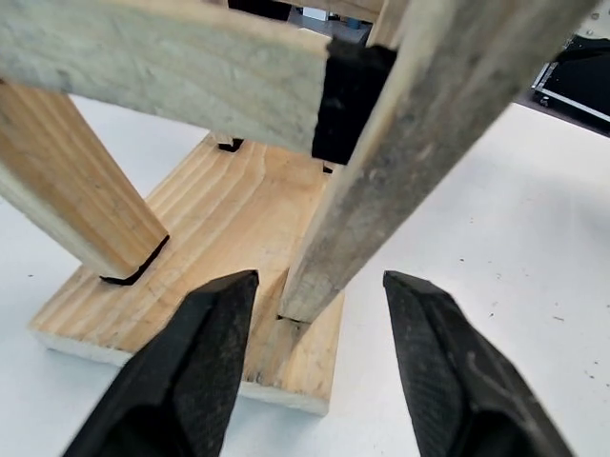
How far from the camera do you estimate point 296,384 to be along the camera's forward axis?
0.12 meters

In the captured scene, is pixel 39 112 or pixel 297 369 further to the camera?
pixel 297 369

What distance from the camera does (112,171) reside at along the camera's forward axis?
0.12 m

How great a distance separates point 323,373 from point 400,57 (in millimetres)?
118

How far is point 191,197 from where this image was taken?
0.612 ft

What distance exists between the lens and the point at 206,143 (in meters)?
0.24

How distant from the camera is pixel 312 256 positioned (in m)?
0.08

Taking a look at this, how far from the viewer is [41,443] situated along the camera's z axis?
118 millimetres

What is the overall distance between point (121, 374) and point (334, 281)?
0.189ft

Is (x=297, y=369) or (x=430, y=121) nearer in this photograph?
(x=430, y=121)

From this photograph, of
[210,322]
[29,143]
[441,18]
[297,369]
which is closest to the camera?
[441,18]

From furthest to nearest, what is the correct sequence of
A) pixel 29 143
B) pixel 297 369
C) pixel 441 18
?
pixel 297 369, pixel 29 143, pixel 441 18

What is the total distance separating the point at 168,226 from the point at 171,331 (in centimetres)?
12.2

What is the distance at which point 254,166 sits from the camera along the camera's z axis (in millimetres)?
227

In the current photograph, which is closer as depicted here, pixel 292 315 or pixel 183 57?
pixel 183 57

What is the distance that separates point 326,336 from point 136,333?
0.08m

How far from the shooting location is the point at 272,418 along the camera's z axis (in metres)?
0.14

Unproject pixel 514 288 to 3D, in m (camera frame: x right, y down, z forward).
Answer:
(0.151, 0.028, 0.219)

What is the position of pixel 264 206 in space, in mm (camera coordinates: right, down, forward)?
(-33, -30, 189)

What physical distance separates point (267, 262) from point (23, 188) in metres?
0.10

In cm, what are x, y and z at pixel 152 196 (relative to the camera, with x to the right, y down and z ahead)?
(-10.4, -3.5, 18.5)

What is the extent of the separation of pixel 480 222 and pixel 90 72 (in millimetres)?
291

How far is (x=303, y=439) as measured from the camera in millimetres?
132
